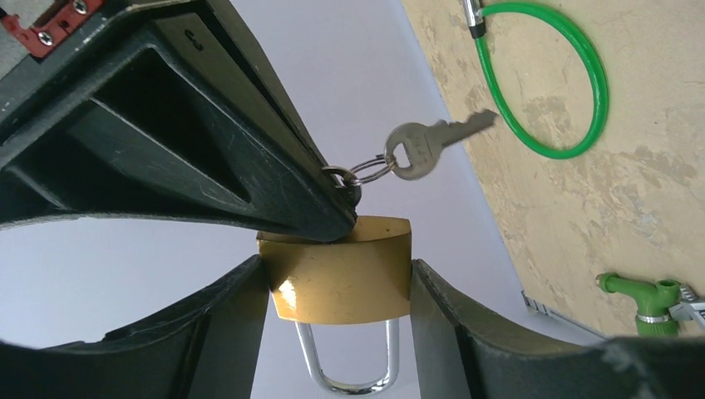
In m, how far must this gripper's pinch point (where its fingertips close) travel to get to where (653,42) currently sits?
0.36

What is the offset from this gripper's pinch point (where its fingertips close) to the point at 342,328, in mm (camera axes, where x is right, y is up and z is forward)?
(-24, -238, 595)

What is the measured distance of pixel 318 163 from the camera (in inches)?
4.62

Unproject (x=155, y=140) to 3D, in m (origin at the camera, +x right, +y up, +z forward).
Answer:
(-0.052, 0.016, 0.091)

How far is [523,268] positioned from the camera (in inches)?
28.69

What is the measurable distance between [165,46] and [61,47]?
1.8cm

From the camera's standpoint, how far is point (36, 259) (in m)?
0.64

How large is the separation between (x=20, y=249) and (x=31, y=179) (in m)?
0.75

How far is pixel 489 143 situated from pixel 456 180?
0.15 metres

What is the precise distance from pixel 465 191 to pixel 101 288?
29.34 inches

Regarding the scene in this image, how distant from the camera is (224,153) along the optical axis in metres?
0.10

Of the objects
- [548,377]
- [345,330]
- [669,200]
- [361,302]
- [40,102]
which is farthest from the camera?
[345,330]

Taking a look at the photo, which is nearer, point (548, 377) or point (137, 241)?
point (548, 377)

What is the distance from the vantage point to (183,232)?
0.68m

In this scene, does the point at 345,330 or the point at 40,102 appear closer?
the point at 40,102

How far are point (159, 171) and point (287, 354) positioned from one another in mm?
707

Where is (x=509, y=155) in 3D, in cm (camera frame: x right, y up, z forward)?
(25.2, 7.9, 59.4)

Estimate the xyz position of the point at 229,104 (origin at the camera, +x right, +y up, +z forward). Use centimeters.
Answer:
(-3.1, 2.4, 8.6)

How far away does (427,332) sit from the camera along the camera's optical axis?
0.328 feet

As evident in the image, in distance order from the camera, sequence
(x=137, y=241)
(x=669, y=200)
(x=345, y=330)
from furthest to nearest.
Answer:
1. (x=345, y=330)
2. (x=137, y=241)
3. (x=669, y=200)

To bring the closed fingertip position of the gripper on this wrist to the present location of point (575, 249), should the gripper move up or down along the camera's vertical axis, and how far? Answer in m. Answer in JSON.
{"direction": "down", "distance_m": 0.048}

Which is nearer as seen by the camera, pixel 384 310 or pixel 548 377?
pixel 548 377

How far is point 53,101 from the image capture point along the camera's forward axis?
0.08 m

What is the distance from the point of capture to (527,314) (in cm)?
81.6

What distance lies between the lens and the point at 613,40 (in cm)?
34.3

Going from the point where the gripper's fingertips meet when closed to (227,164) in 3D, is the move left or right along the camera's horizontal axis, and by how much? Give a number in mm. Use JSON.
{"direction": "left", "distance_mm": 30}

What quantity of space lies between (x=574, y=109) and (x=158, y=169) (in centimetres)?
46.4
